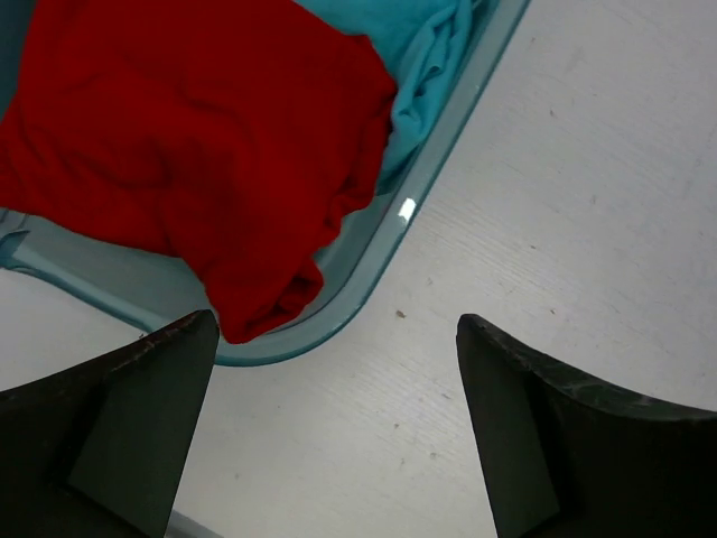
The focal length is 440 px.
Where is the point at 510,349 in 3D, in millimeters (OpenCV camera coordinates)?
(39, 19, 107)

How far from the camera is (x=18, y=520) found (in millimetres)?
68

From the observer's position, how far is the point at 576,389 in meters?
0.08

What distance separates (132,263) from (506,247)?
9.40 inches

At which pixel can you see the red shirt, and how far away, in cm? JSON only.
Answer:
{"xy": [191, 146], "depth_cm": 22.1}

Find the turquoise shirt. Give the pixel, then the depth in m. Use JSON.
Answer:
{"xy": [420, 67], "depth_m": 0.218}

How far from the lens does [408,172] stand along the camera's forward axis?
215 mm

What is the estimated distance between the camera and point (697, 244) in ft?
0.98

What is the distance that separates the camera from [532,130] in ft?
0.96

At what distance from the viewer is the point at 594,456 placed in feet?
0.21

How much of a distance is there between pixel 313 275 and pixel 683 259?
0.861 ft

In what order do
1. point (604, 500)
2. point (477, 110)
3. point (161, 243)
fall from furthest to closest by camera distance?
point (477, 110) > point (161, 243) > point (604, 500)

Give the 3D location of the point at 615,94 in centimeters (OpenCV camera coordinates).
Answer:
(17.7, -11.9, 29.0)

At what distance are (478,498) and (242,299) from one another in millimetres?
233

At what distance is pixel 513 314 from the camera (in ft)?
1.00

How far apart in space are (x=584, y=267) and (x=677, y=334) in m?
0.08

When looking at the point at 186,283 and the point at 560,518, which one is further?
the point at 186,283

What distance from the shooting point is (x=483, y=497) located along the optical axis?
1.038 feet

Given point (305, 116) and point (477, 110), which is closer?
point (305, 116)
